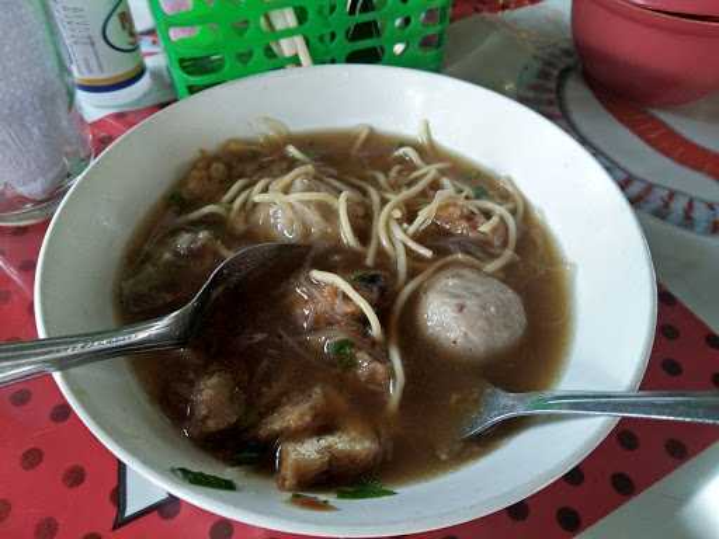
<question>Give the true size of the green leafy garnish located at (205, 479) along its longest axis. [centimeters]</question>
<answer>1.9 centimeters</answer>
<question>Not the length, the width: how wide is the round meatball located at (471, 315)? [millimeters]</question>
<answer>34 millimeters</answer>
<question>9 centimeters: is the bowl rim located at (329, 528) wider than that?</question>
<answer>yes</answer>
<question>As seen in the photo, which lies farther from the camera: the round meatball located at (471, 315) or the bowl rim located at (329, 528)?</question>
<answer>the round meatball</answer>
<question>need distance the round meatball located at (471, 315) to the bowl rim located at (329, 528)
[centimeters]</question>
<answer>11.0 centimeters</answer>
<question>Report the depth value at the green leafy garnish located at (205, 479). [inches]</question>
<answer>9.8 inches</answer>
